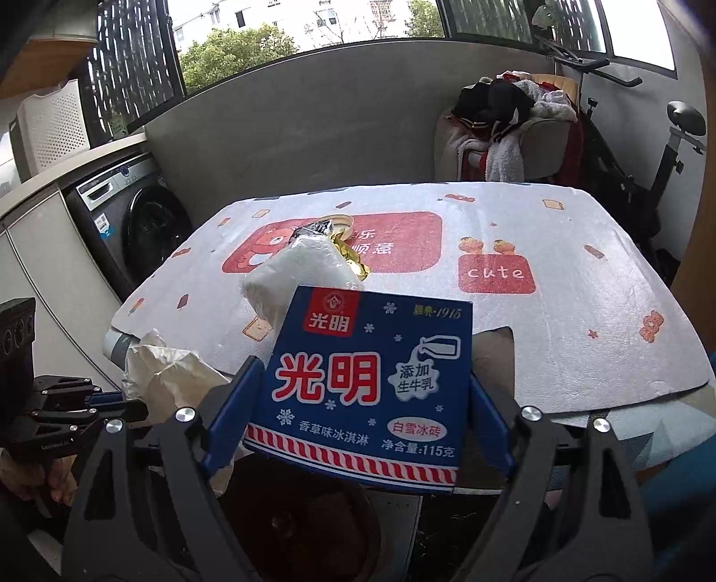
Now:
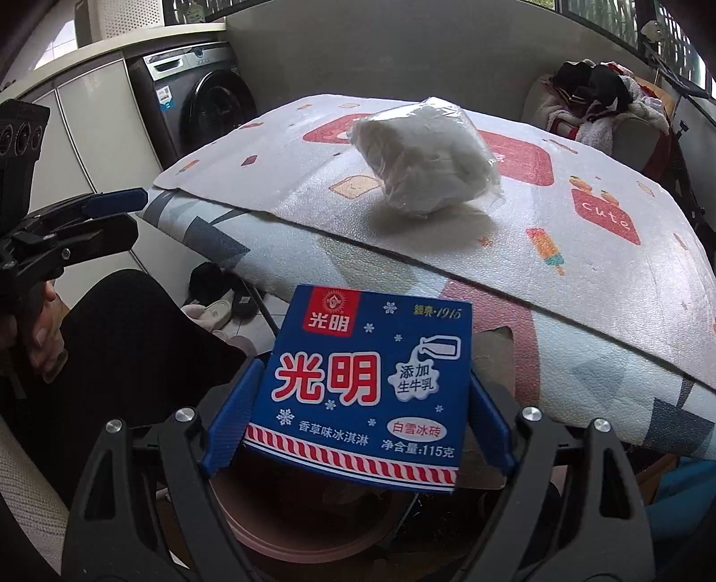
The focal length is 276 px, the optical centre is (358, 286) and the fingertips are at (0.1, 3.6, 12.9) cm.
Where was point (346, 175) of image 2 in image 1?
[254, 314]
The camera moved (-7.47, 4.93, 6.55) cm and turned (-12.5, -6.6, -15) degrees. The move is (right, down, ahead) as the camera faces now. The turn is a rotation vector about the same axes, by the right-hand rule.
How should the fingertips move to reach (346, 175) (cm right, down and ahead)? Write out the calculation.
In image 1: (254, 314)
Lens distortion: too large to triangulate
Depth ≈ 27.8 cm
Right of the camera ≈ -1.3 cm
Down from the camera ≈ -11.9 cm
Offset = (right, down, depth) - fingertips = (-1.3, -11.9, 27.8) - (0.1, 3.6, 12.9) = (-1.4, -15.5, 14.9) cm
Between the fingers? no
